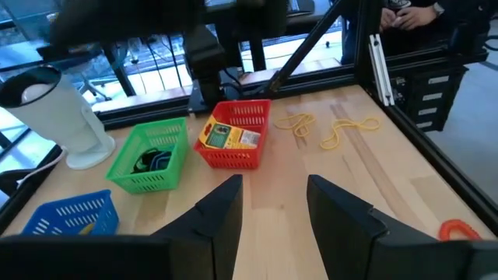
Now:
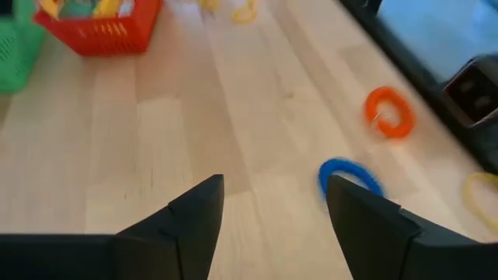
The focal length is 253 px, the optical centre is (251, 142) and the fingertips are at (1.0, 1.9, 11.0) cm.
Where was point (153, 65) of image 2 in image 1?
[263, 179]
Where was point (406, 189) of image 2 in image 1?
out of view
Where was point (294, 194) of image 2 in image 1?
out of view
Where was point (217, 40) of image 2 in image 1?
[310, 163]
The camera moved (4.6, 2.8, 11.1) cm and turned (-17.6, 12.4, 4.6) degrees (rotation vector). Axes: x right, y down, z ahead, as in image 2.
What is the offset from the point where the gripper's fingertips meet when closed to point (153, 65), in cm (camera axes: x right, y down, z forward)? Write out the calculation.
Same point in image 1: (263, 179)
Lens distortion: small
Corrected for the turn = (263, 179) rotated by (17.6, -12.4, -4.6) degrees = (207, 102)
Shift in x = 207 - 153 = 54 px
Pixels from centre = 207 - 251 = -44 px
Depth = (focal length · move right - pixels from centre · move ahead) / shift = (253 · 4.6 - (-44) · 11.1) / 54 = (1163.8 - (-488.4)) / 54 = 1652.2 / 54 = 30.6 cm
Right of the camera = (x - centre x) · depth / focal length = (153 - 251) · 30.6 / 253 = -11.9 cm
Down from the camera = (y - centre y) · depth / focal length = (65 - 142) · 30.6 / 253 = -9.3 cm
Offset = (right, down, depth) - fingertips = (-11.9, -9.3, 30.6) - (1.0, 1.9, 11.0) = (-12.9, -11.2, 19.6) cm
Between the fingers? no
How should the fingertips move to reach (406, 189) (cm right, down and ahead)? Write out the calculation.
Same point in image 1: out of view, so can't triangulate
Estimated depth ≈ 20.3 cm
Right of the camera ≈ 12.6 cm
Down from the camera ≈ 3.8 cm
Offset = (right, down, depth) - fingertips = (12.6, 3.8, 20.3) - (1.0, 1.9, 11.0) = (11.6, 1.9, 9.3) cm
Between the fingers? no
